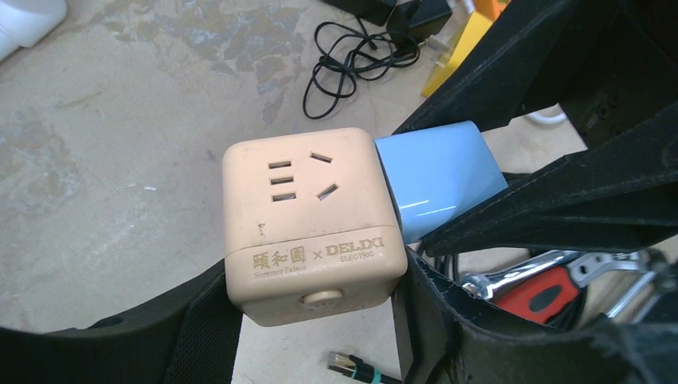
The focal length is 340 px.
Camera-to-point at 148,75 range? About 0.283 m
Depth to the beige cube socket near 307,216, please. About 0.107 m
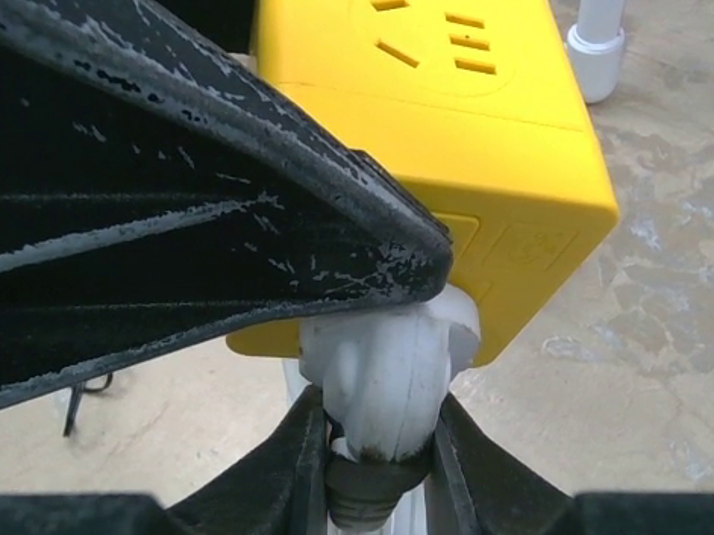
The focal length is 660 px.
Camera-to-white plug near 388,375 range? About 0.106 m
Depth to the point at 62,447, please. About 0.357 m
